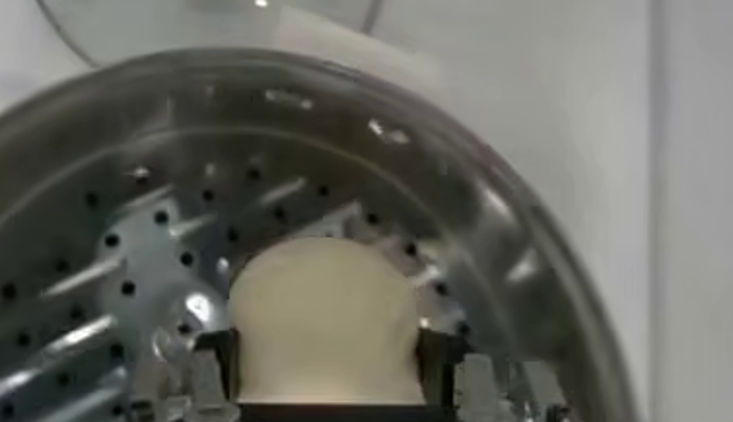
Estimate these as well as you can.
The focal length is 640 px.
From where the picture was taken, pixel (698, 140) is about 51.6 cm away.
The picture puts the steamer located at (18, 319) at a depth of 26.9 cm.
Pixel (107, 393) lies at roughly 27.2 cm from the camera.
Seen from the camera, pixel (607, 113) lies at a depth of 55.1 cm.
